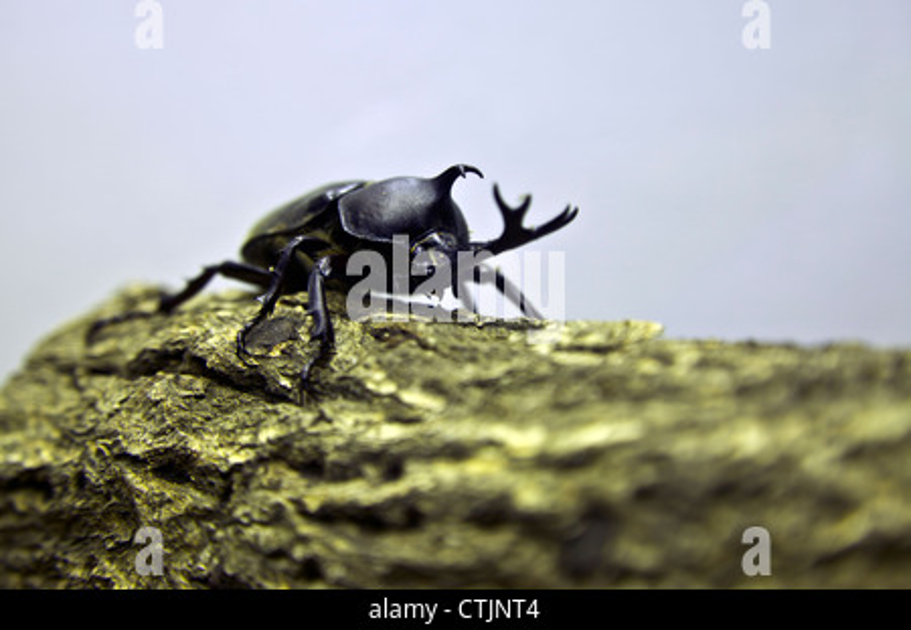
depth reading for the rhinoceros beetle near (353, 229): 12.4cm
less depth (the spot at (102, 497) vs the spot at (851, 533)): the spot at (851, 533)
nearest to cam (the spot at (861, 539)|the spot at (430, 256)): the spot at (861, 539)
range the rhinoceros beetle near (353, 229) to the spot at (102, 497): 5.1cm
dist the spot at (430, 256) to the spot at (861, 539): 6.9cm
